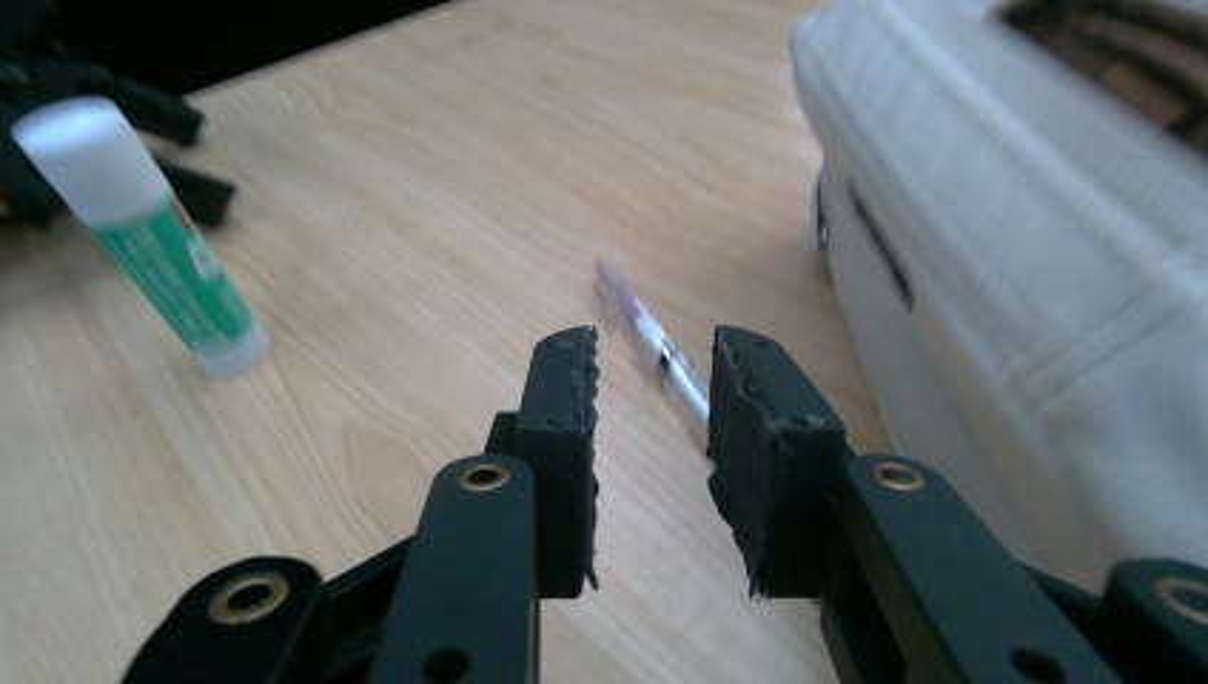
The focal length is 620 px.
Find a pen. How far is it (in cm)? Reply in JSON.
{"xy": [639, 314], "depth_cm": 23.1}
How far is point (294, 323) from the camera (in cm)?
25.0
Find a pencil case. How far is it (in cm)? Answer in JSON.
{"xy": [998, 257], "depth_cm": 10.4}
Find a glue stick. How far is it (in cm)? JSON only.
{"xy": [152, 226], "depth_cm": 18.6}
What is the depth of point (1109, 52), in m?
0.16
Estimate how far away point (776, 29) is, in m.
0.42
